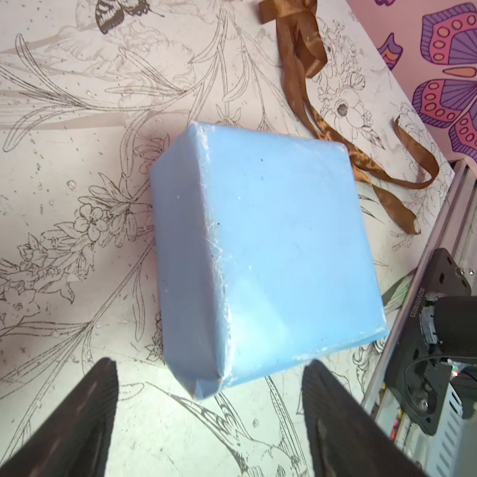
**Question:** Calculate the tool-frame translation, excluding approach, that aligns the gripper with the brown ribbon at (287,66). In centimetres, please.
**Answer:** The sideways and vertical offset from the gripper's axis to the brown ribbon at (287,66) is 8.4 cm right and 7.3 cm up.

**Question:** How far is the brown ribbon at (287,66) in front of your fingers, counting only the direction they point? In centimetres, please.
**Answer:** Along where the gripper points, the separation between its tips and the brown ribbon at (287,66) is 30.1 cm.

